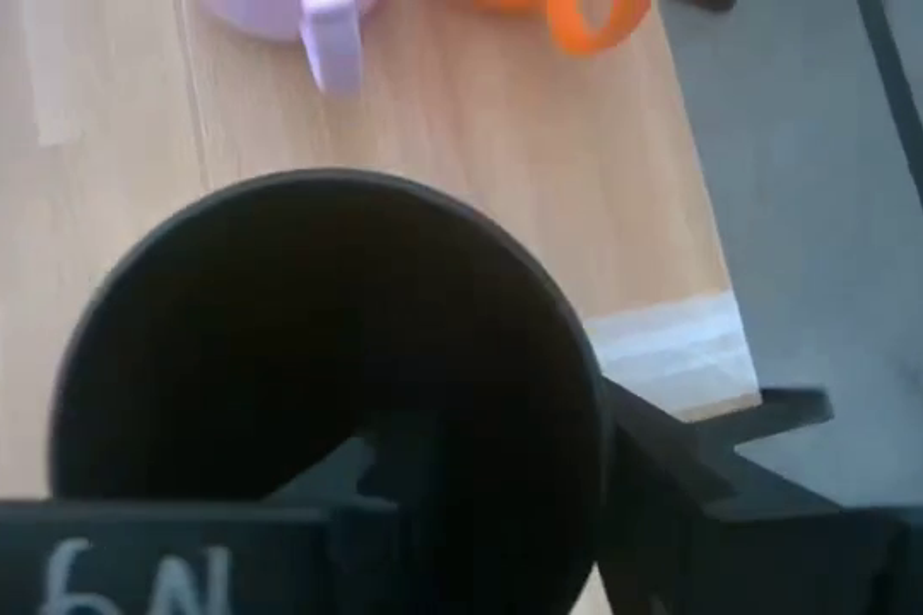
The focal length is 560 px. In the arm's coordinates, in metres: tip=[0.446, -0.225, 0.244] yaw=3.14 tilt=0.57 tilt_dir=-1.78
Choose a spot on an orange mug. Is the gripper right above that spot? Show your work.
Orange mug: at (576, 36)
Spot straight below the gripper: (443, 408)
Error right in the image ≈ 0.046 m
Error up in the image ≈ 0.132 m
Image right, in the arm's axes = (cos(yaw), sin(yaw)) = (cos(3.14), sin(3.14)) = (-1.000, 0.002)
Image up, in the arm's axes = (-sin(yaw), cos(yaw)) = (-0.002, -1.000)
Move = error right × image right + error up × image up = 0.046 × (-1.000, 0.002) + 0.132 × (-0.002, -1.000) = (-0.046, -0.132) m
New position = tip + move = (0.446, -0.225) + (-0.046, -0.132) = (0.400, -0.357) m
Length of the move = √((-0.046)² + (-0.132)²) = 0.140 m
Lined up (within 0.02 m)? 0.140 ≥ 0.02, so no
